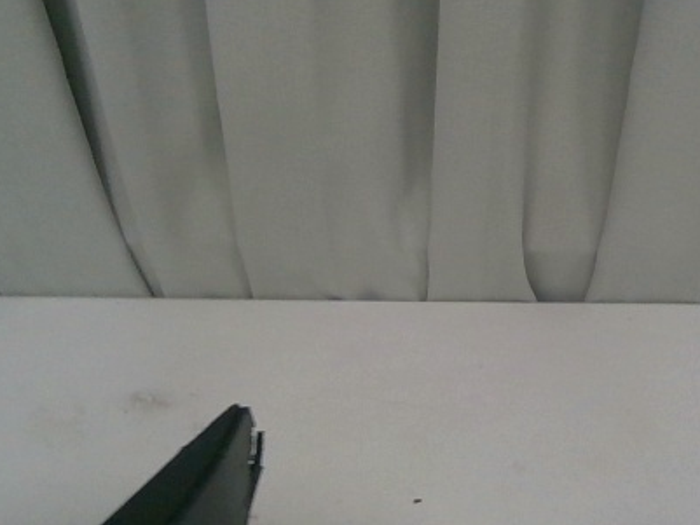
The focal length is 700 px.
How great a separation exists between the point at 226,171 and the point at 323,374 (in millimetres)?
164

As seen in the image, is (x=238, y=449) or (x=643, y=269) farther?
(x=643, y=269)

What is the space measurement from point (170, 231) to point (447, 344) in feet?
0.759

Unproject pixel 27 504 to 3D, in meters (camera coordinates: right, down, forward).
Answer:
(-0.192, 0.145, 0.438)

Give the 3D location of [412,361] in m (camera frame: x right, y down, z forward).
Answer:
(0.048, 0.074, 0.520)

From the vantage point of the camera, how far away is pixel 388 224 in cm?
53.0

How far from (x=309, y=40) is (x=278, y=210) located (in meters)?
0.135

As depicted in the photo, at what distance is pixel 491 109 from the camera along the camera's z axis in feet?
1.479

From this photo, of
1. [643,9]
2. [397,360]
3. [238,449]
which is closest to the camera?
[238,449]

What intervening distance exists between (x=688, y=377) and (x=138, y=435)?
1.266ft

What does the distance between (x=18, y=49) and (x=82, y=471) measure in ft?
0.898

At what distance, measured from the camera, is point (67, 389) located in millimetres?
524

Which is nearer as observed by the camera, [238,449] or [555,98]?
[238,449]

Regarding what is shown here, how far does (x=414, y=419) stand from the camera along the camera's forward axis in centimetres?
47.1

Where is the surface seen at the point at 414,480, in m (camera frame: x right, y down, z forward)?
(0.040, 0.134, 0.425)

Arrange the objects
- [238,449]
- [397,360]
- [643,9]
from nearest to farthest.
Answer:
[238,449]
[643,9]
[397,360]

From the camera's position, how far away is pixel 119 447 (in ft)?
1.548

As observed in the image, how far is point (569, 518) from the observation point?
1.282 feet

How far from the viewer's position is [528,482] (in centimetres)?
41.6

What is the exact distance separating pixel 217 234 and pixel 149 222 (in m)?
0.051

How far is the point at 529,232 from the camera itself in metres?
0.525

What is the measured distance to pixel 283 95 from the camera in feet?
1.500

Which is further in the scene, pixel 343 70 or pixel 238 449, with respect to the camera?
pixel 343 70
